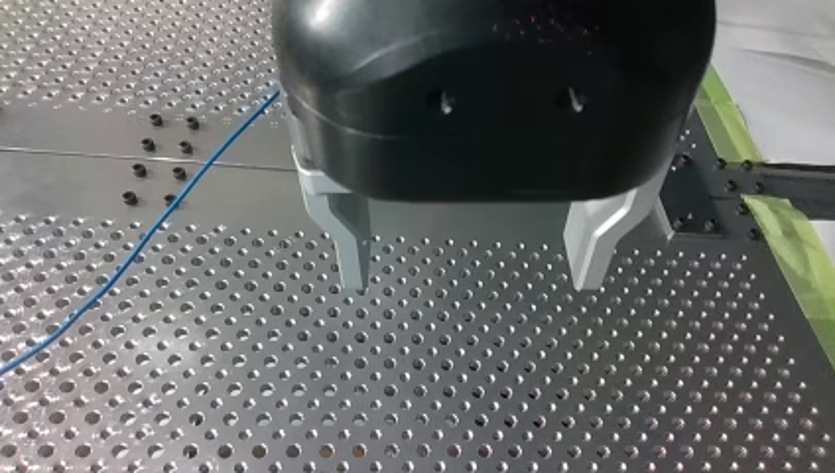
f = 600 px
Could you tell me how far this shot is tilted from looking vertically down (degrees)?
40
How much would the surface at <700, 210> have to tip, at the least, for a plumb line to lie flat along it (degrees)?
87
